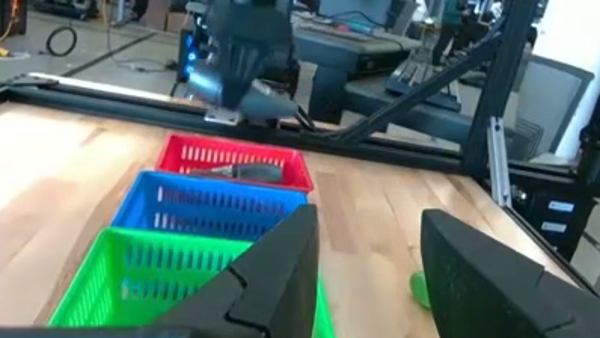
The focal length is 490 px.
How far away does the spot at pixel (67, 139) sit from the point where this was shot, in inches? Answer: 24.9
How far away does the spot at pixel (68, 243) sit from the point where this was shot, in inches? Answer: 17.3
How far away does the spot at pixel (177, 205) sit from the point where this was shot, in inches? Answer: 16.5
